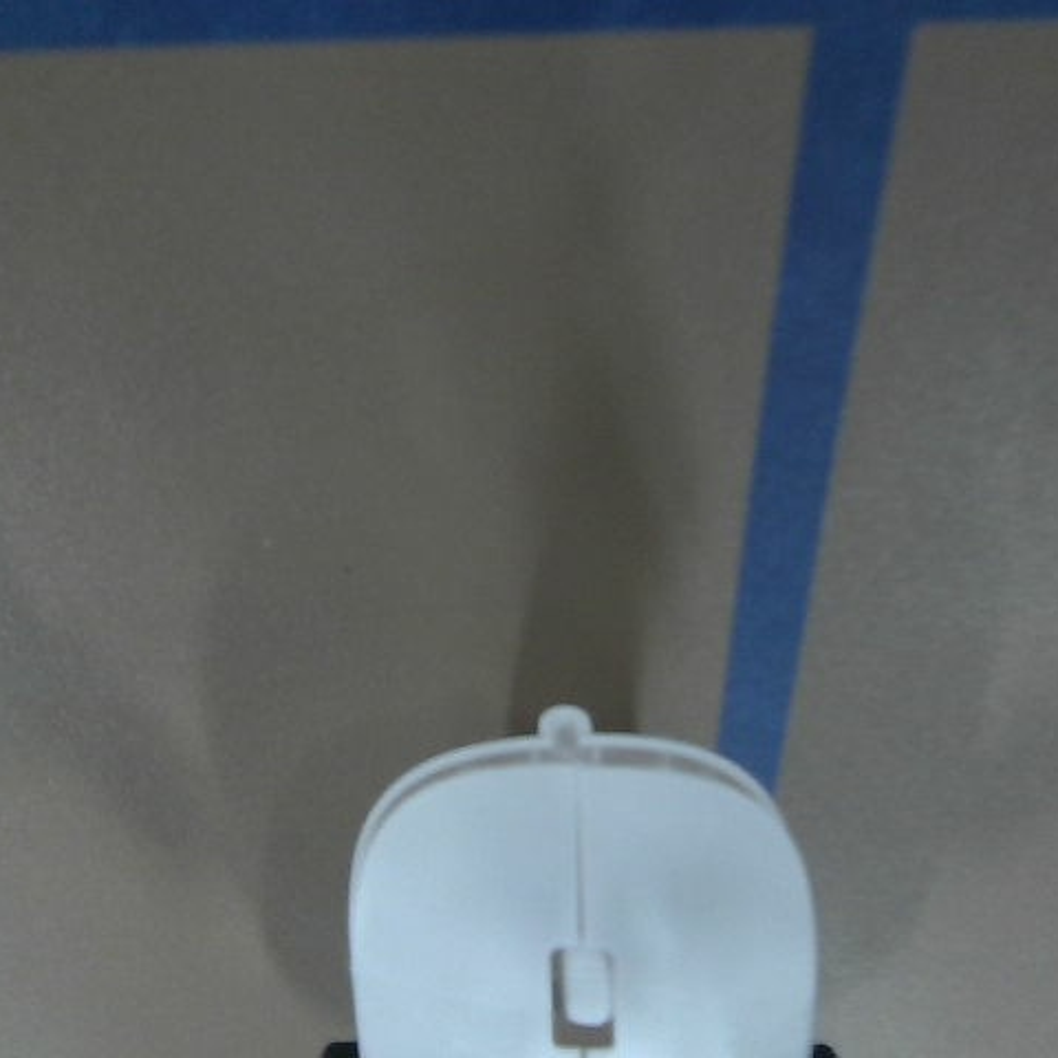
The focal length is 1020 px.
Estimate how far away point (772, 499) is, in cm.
13.1
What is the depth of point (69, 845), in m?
0.161
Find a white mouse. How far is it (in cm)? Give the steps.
Location: (587, 926)
Endpoints: (349, 882), (810, 882)
Size in pixels = 810 − 349 = 461 px
True size ≈ 5.7 cm
Distance from the camera = focal length × true size ÷ size in pixels = 1020 × 5.7 ÷ 461 = 12.6 cm
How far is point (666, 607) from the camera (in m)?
0.140
